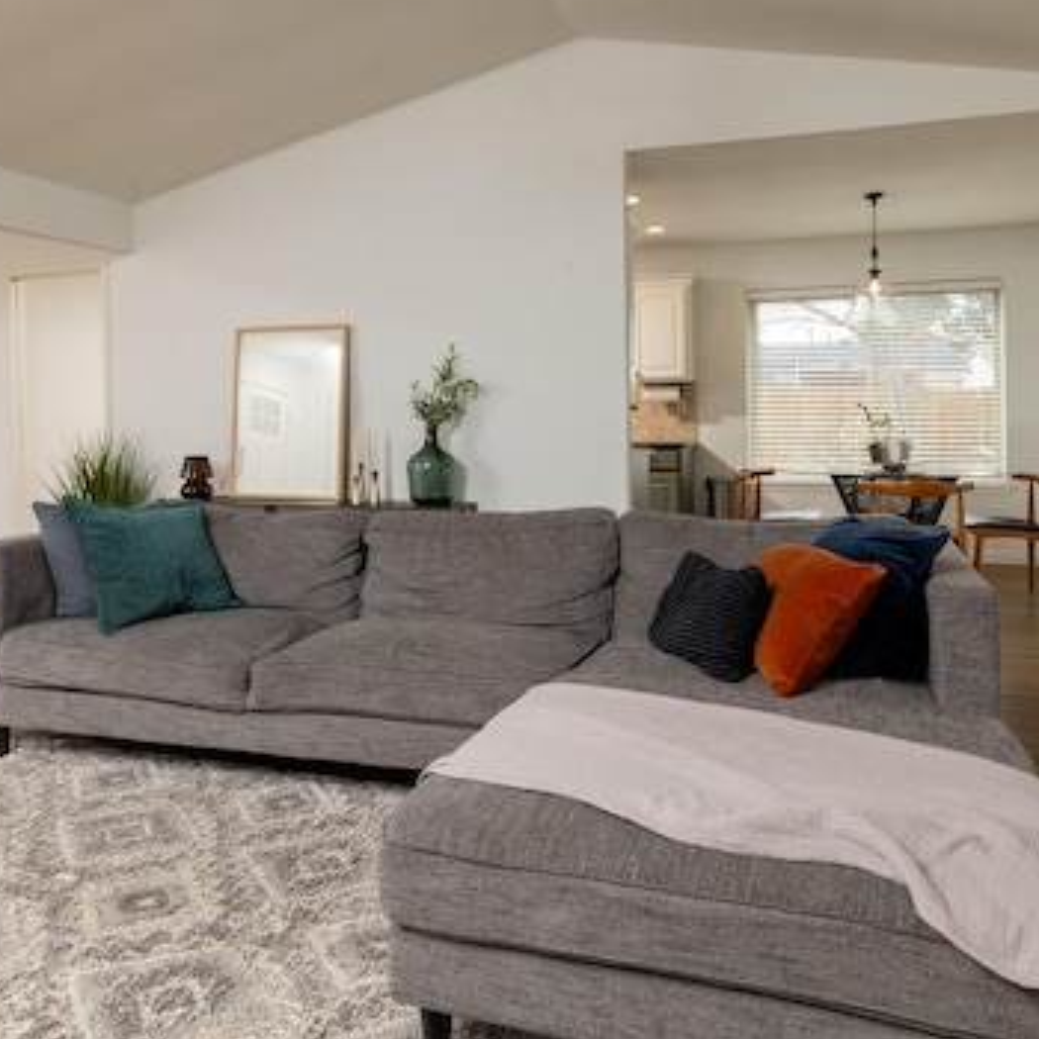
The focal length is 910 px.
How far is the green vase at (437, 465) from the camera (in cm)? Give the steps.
Opposite edges: (434, 426), (434, 507)
Physical size ≈ 40.0 cm
Size in pixels = 507 - 426 = 81 px
Depth = focal length * physical size / size in pixels = 910 * 40.0 / 81 = 449.4 cm
